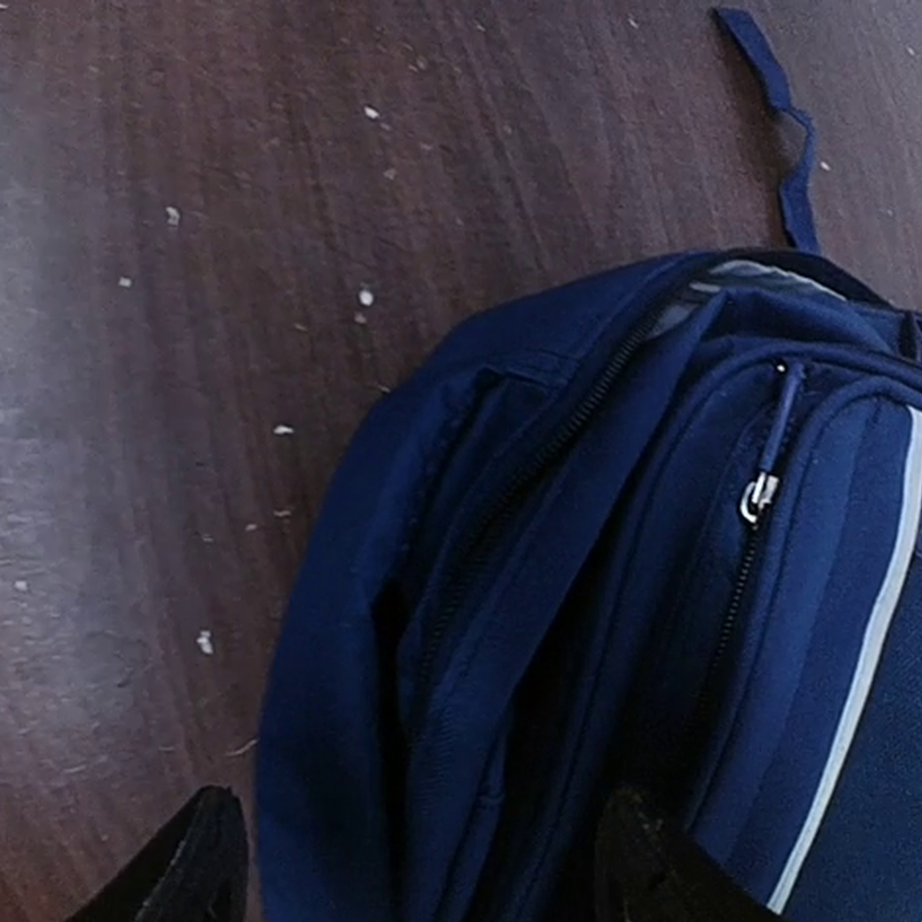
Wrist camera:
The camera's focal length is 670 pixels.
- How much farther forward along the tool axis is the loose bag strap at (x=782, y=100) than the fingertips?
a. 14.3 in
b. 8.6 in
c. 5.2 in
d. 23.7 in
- b. 8.6 in
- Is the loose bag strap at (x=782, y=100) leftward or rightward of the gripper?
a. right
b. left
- a. right
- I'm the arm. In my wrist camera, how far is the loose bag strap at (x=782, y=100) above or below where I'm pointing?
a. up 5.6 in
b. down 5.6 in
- a. up 5.6 in
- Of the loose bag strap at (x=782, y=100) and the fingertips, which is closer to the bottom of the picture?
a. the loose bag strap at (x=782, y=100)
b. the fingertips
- b. the fingertips
